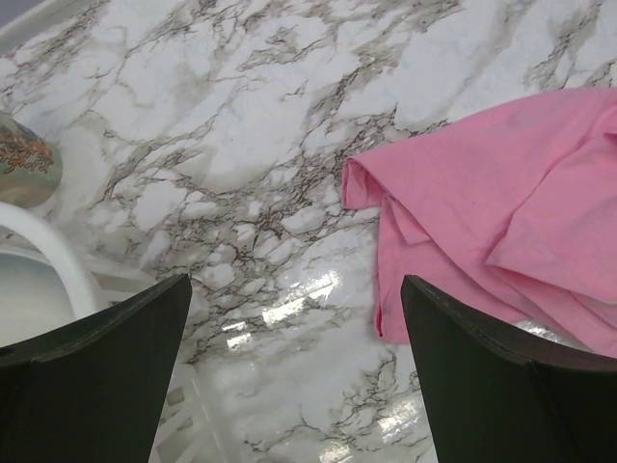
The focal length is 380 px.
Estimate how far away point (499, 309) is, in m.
0.312
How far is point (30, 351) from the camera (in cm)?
7.6
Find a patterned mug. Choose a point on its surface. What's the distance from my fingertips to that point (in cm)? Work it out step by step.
Where the fingertips would meet: at (294, 283), depth: about 14.9 cm
Patterned mug: at (31, 163), depth: about 34.4 cm
Forward = object depth - fingertip depth = 34.4 - 14.9 = 19.5 cm
Right of the fingertips: about -25.1 cm
Down from the fingertips: about -8.6 cm
Total distance = sqrt(forward^2 + right^2 + down^2) = sqrt(19.5^2 + (-25.1)^2 + (-8.6)^2) = 32.9 cm
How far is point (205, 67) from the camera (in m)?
0.388
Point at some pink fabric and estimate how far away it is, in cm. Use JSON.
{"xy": [497, 202], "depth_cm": 31.3}
